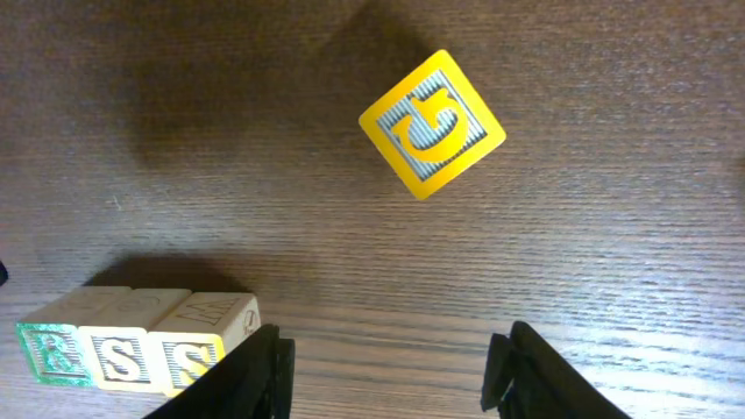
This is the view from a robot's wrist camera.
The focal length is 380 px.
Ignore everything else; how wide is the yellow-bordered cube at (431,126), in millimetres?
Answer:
30 millimetres.
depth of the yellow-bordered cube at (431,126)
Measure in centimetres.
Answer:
10.5 centimetres.
